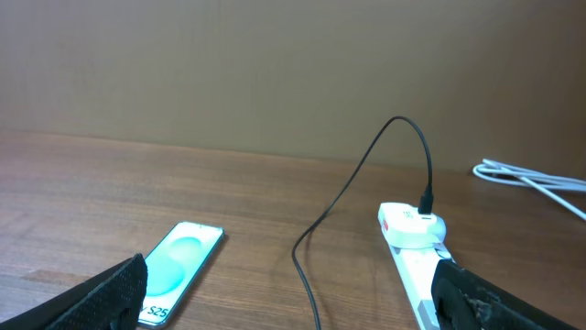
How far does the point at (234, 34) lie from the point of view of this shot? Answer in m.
0.558 metres

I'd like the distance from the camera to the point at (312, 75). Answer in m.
0.574 metres

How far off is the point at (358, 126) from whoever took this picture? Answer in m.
0.606 metres

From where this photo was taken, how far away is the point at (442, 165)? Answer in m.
0.621 metres

